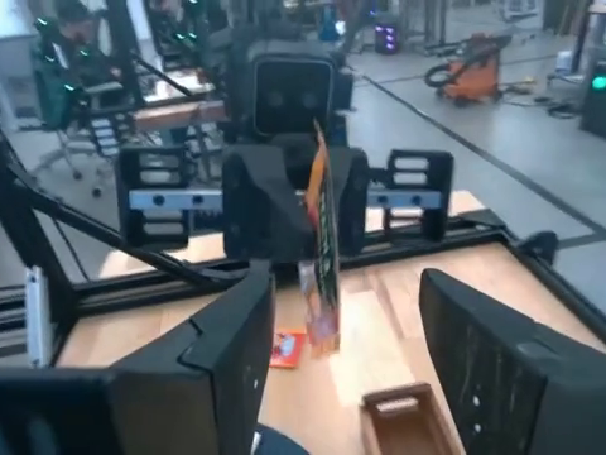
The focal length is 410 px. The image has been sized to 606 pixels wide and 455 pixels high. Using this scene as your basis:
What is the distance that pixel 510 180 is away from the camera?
2.831 meters

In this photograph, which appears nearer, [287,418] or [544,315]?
[287,418]

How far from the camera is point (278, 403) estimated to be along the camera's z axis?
1.585ft

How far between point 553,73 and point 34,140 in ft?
16.713

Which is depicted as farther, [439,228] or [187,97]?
[187,97]

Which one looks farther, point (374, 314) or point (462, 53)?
point (462, 53)

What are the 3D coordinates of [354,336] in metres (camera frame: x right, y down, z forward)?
(0.071, 0.151, 0.562)

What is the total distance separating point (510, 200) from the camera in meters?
2.601

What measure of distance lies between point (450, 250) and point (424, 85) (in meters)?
4.587

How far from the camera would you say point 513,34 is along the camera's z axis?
4.667 metres

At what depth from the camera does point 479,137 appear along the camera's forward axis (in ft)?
11.672

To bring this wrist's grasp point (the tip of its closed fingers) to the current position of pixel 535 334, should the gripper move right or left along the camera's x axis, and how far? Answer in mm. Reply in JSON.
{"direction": "right", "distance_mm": 29}

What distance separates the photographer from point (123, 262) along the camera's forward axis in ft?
2.556

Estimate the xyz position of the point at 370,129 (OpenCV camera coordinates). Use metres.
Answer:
(0.657, -0.950, 3.938)

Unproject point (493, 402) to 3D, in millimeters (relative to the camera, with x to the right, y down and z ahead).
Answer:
(35, 32, 73)

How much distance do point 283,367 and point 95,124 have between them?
1760 millimetres

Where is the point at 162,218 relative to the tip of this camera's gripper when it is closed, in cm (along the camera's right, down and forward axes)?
(-9.1, -2.4, 11.9)

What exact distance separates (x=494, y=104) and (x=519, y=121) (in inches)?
22.51

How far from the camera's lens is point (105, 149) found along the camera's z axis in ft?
6.363

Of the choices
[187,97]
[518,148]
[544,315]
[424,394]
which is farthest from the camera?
[518,148]

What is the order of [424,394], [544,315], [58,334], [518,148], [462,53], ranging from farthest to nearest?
[462,53], [518,148], [58,334], [544,315], [424,394]

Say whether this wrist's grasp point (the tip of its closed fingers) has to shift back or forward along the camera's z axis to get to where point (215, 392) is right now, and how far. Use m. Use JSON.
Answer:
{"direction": "back", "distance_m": 0.049}

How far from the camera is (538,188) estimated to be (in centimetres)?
267.4

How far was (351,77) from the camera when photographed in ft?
0.795

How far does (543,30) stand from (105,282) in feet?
17.978

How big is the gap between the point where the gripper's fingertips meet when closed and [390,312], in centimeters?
51.0

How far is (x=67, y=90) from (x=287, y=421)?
197.7cm
